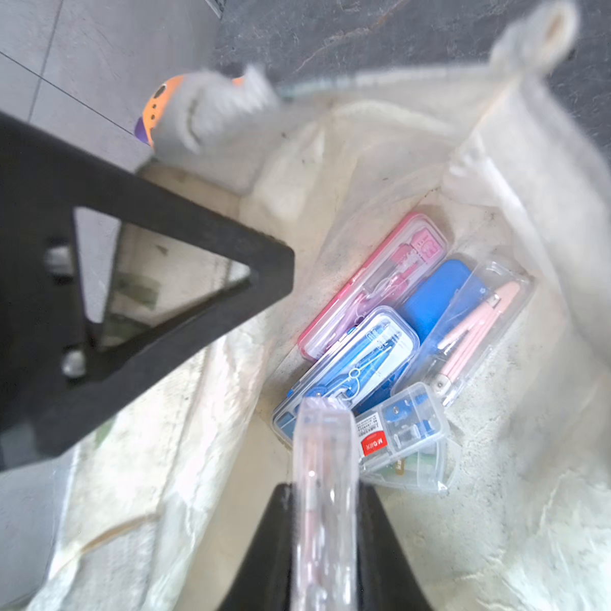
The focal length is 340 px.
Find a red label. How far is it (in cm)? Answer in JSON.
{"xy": [374, 442], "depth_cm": 27.7}
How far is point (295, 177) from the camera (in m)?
0.104
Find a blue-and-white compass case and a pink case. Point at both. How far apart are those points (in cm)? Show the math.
Blue-and-white compass case: at (349, 359), depth ≈ 29.4 cm
Pink case: at (379, 274), depth ≈ 28.9 cm
Difference across the image ≈ 7.2 cm
Depth difference = 29.4 - 28.9 = 0.5 cm
Distance = √(difference across the image² + depth difference²) = √(7.2² + 0.5²) = 7.2 cm
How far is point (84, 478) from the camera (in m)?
0.111
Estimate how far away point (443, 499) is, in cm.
26.6
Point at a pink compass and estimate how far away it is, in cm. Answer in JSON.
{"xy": [477, 328], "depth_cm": 27.1}
